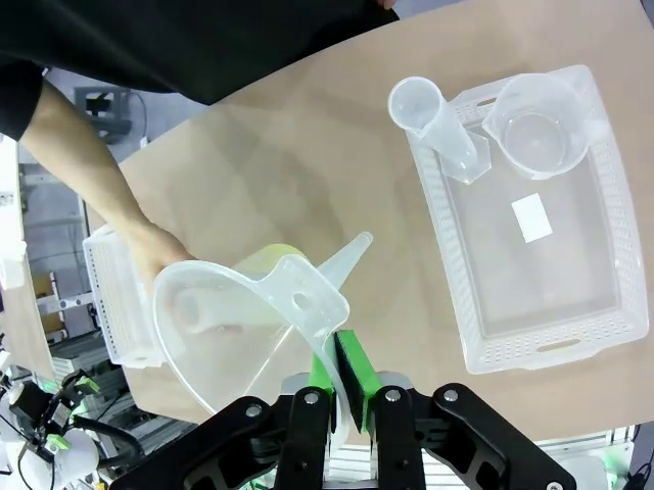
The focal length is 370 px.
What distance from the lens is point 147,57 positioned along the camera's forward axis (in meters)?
0.40

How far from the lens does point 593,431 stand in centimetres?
36.4

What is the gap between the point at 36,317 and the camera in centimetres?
119.3

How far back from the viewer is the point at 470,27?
15.36 inches

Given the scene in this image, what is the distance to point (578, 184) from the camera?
0.36 meters

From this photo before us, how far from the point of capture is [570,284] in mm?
376

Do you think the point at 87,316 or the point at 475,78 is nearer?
the point at 475,78

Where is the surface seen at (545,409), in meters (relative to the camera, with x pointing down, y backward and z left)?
(0.208, -0.399, -0.284)

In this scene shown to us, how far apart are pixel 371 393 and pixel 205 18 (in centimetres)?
45.8

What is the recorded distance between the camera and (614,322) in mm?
333

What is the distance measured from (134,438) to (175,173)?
0.49 m

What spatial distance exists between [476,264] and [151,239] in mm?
404

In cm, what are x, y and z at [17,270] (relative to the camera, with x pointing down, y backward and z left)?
(8.2, -119.3, 132.3)

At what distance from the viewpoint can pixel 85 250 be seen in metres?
0.71

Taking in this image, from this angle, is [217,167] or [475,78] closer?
[475,78]

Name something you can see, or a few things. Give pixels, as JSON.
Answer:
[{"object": "funnel", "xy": [230, 332]}, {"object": "flask", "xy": [274, 255]}]

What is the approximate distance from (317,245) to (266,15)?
0.33m
